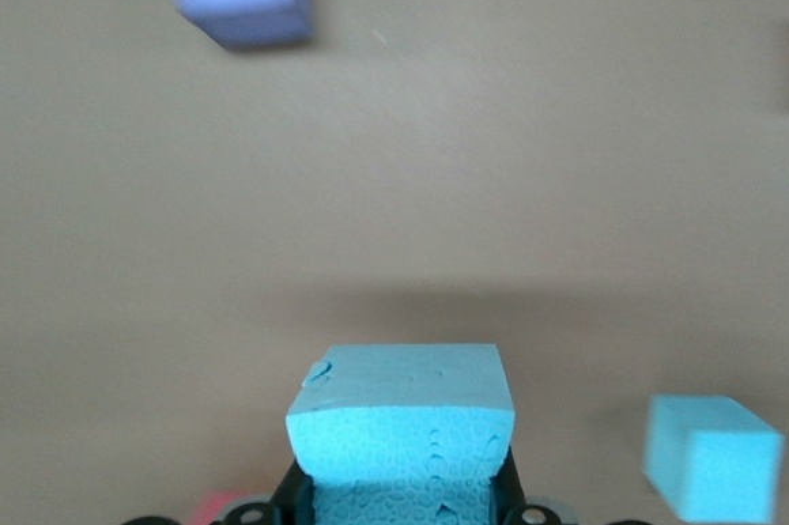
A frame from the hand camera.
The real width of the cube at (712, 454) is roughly 89 millimetres.
